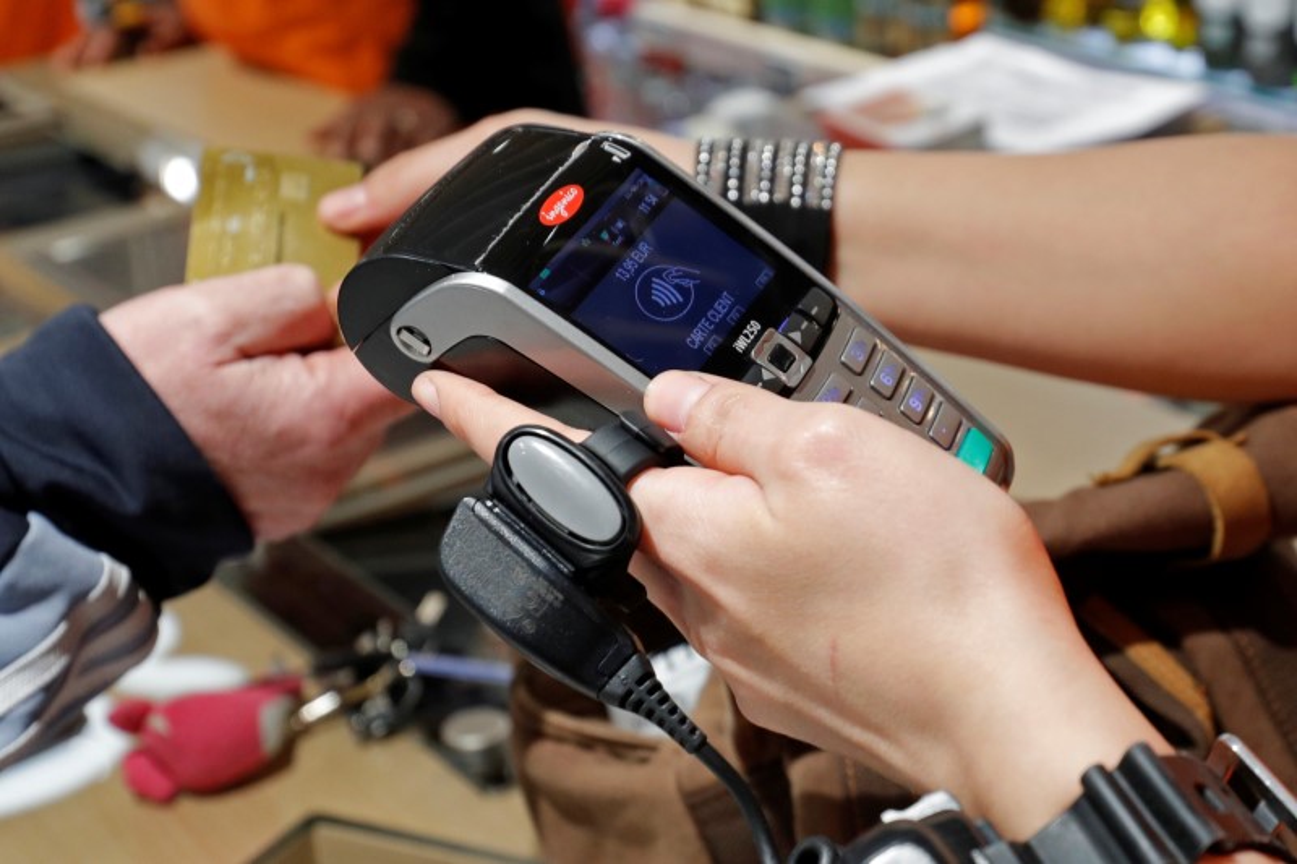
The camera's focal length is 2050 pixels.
<question>Can you estimate how far the silver beaded bracelet at (777, 187) is from the white paper at (1022, 94)? A rough figure will do.</question>
<answer>about 52 cm</answer>
<question>I wonder if the gold credit card at (266, 214) is further away from the camera than the white paper. True or false?</question>
<answer>false</answer>
<question>Need the farther of the silver beaded bracelet at (777, 187) and the black payment terminal from the camera.</question>
<answer>the silver beaded bracelet</answer>
<question>How far does the cable connector lie from the point of view of this shot? A rough figure will do.</question>
<answer>about 47 cm</answer>
<question>Figure out whether the point at (722, 245) or the point at (300, 488) is nearer the camera.</question>
<answer>the point at (722, 245)</answer>
